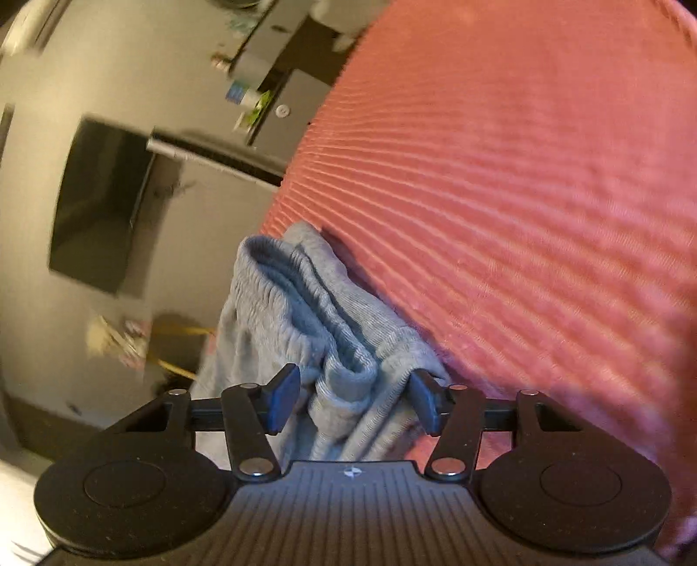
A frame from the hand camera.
(1) Roughly how far is pixel <211, 249> from pixel <437, 523> in the actual scene?
A. 3.88 meters B. 2.00 meters
Solution: B. 2.00 meters
(2) If I'm looking through this camera, how far away is pixel <437, 523>?
A. 0.09 meters B. 0.04 meters C. 0.02 meters D. 0.01 meters
Solution: B. 0.04 meters
(3) What is the depth value of pixel <211, 249>?
A. 1.05 meters B. 1.81 meters
Solution: B. 1.81 meters
(4) From where this photo was taken, how far away is pixel <611, 264>?
A. 0.06 meters B. 0.10 meters
Solution: B. 0.10 meters
(5) 0.93 meters: is pixel <211, 284> farther than that from the camera?
A. Yes B. No
Solution: A. Yes
(6) Camera distance of pixel <529, 126>?
A. 0.05 meters B. 0.08 meters C. 0.14 meters D. 0.25 meters
Solution: C. 0.14 meters
(7) what depth is pixel <76, 260> at
A. 2.77 meters B. 3.88 meters C. 1.98 meters D. 1.41 meters
Solution: D. 1.41 meters
